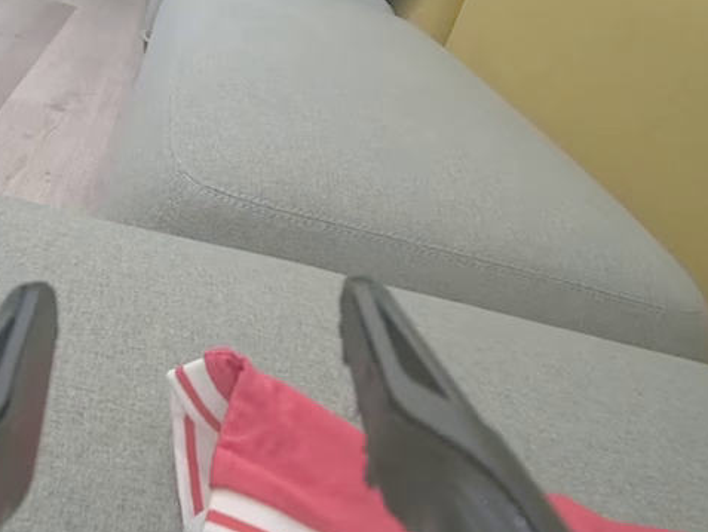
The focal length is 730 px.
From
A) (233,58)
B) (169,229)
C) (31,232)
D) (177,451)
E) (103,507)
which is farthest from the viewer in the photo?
(233,58)

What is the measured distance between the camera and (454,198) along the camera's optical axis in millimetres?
682

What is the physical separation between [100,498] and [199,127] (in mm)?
470

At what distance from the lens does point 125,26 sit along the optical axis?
6.948 feet

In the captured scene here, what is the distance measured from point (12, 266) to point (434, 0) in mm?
1566

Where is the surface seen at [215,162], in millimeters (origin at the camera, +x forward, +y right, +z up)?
(603, -115, 87)

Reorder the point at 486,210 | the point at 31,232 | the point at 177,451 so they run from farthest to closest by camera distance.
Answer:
the point at 486,210 > the point at 31,232 > the point at 177,451

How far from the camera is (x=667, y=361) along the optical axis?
1.693 feet

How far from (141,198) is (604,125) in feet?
2.264

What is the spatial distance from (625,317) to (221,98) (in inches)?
16.36

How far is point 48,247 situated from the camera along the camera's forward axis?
0.352 m

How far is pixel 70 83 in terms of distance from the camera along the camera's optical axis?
1.551 m

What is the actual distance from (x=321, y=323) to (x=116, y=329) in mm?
113

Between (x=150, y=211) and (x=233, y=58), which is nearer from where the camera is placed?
(x=150, y=211)

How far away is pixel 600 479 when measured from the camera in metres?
0.343

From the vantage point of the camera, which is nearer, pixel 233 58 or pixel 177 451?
pixel 177 451

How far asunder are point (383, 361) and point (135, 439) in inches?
7.62

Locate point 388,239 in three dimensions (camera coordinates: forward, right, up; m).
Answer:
(0.619, 0.026, 0.022)

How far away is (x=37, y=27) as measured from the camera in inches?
72.01

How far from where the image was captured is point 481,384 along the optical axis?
38.0 cm

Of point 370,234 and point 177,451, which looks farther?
point 370,234

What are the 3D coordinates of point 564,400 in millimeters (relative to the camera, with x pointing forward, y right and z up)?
(399, 103, -67)

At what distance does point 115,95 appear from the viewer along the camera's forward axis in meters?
1.584
